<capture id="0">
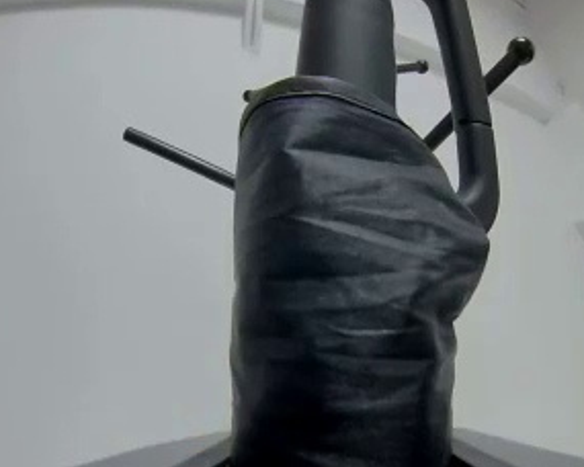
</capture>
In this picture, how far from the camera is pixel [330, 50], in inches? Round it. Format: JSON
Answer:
{"value_in": 4}
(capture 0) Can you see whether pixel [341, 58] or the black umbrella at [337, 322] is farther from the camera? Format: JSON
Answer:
{"value": "pixel [341, 58]"}
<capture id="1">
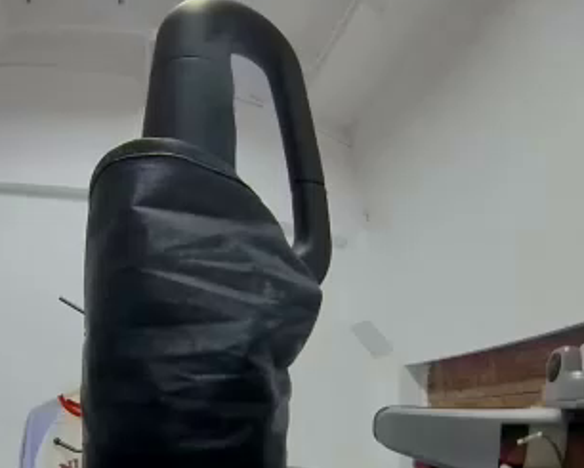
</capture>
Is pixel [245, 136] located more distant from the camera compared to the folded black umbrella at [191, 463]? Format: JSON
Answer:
{"value": true}
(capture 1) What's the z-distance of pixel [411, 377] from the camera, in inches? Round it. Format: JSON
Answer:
{"value_in": 58}
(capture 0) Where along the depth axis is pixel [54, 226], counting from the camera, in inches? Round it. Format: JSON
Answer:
{"value_in": 21}
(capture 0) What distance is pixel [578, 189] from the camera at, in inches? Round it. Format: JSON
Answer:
{"value_in": 40}
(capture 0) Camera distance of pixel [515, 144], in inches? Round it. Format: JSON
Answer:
{"value_in": 39}
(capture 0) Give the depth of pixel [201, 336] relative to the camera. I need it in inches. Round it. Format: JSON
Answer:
{"value_in": 21}
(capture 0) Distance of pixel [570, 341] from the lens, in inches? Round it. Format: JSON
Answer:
{"value_in": 29}
